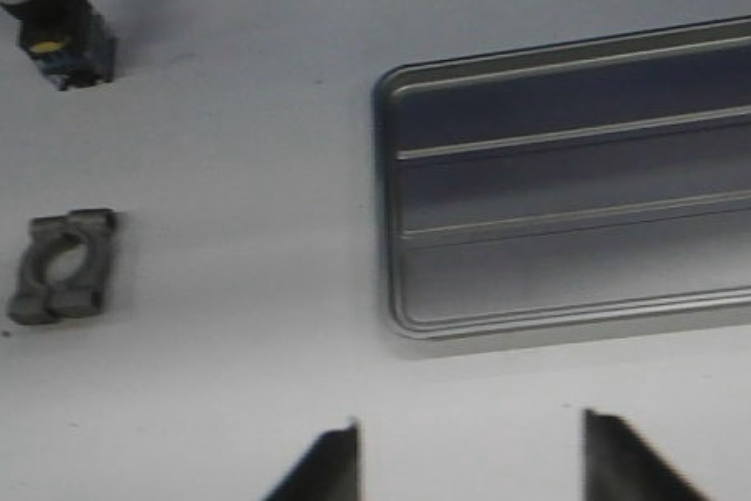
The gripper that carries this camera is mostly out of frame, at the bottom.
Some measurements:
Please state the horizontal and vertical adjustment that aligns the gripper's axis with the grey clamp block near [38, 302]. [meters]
left by 0.192 and down by 0.076
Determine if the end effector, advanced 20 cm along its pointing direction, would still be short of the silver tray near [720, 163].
yes
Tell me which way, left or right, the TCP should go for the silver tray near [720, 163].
right
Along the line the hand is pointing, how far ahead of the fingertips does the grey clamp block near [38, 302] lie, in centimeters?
23.9
